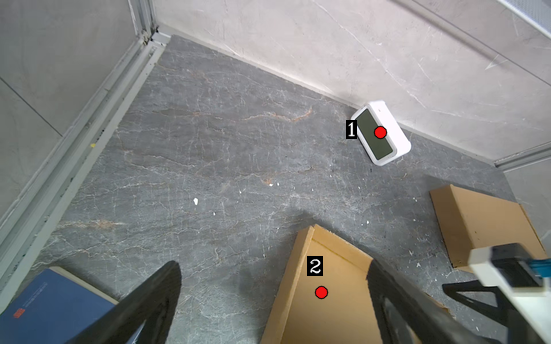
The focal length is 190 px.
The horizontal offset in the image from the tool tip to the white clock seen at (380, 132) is 0.241 m right.
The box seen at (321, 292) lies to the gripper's right.
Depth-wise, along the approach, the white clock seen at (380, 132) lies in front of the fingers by 0.350 m.
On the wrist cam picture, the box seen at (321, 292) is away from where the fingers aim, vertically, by 0.227 m down.
